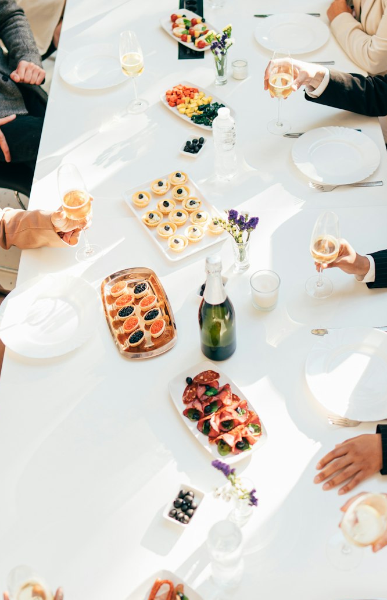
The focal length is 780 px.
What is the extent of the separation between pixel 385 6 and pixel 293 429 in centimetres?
166

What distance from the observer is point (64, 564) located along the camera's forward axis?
1.65m

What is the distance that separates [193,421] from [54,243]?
733 mm

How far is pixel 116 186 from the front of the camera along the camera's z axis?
7.95 ft

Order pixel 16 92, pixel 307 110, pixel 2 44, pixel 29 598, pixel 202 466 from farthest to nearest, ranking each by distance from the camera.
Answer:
pixel 2 44 → pixel 16 92 → pixel 307 110 → pixel 202 466 → pixel 29 598

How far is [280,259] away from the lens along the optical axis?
219 centimetres

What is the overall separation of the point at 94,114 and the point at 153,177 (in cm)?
42

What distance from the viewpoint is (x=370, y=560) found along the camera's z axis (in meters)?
1.61

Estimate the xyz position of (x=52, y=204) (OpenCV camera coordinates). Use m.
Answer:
(-0.43, -0.29, 2.40)

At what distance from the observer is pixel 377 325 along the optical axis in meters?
2.03

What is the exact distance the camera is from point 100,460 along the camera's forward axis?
1805 millimetres

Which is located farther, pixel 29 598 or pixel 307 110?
pixel 307 110

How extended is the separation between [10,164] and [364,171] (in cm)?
142

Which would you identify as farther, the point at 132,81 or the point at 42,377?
the point at 132,81

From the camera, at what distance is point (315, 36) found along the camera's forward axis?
290 cm

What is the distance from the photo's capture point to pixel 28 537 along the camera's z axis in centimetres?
170

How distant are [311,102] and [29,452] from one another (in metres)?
1.55

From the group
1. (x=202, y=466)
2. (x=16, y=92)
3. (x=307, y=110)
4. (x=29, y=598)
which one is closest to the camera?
(x=29, y=598)

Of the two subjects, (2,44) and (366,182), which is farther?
(2,44)

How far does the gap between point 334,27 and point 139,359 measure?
1.64 metres

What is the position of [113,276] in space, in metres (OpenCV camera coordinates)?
(-0.22, -0.07, 2.14)

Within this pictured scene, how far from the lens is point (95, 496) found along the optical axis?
1.74m

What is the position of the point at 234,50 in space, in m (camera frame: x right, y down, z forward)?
(0.15, -0.93, 2.87)
